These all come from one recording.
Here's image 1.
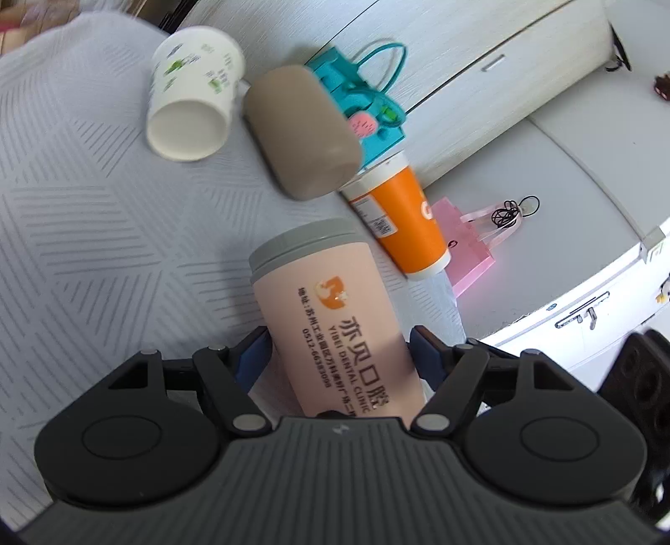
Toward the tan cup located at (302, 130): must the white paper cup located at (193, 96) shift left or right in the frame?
right

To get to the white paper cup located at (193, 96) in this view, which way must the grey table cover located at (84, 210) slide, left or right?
right

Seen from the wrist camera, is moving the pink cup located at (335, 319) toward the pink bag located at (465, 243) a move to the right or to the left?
right

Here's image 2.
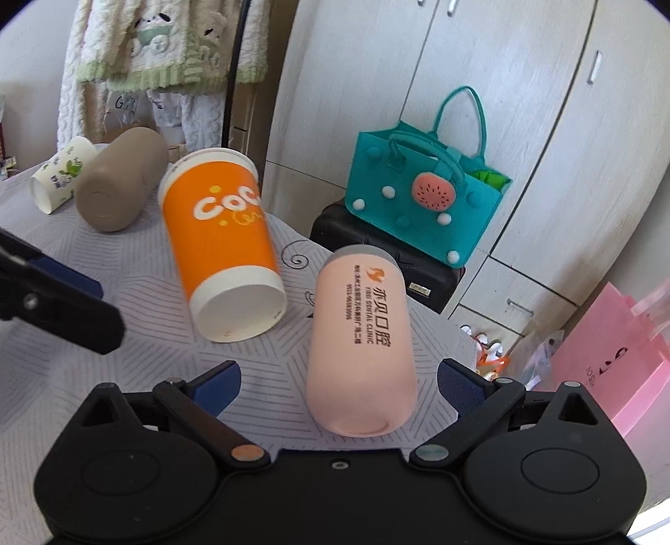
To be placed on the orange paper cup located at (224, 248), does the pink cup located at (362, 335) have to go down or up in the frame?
up

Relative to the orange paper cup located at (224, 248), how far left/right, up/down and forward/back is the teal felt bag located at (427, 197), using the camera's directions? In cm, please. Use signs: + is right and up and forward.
(+22.6, +14.3, +35.3)

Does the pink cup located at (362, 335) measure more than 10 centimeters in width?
no

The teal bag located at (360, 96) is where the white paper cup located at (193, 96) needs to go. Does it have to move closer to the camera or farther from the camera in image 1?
farther

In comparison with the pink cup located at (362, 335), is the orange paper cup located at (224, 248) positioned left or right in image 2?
left

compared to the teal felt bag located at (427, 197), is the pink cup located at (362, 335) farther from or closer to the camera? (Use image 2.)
closer

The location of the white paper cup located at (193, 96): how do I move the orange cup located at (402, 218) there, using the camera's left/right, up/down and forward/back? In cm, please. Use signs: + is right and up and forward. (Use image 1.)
(-14.4, +4.5, -18.0)

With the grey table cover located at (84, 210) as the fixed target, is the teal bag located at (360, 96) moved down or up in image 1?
down

